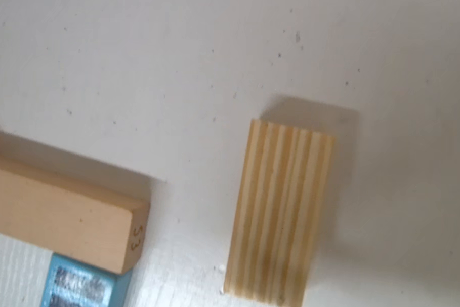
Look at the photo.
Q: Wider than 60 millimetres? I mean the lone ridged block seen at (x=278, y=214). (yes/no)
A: no
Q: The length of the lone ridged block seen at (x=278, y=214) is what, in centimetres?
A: 6.2 centimetres
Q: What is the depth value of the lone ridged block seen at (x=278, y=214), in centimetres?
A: 12.7 centimetres
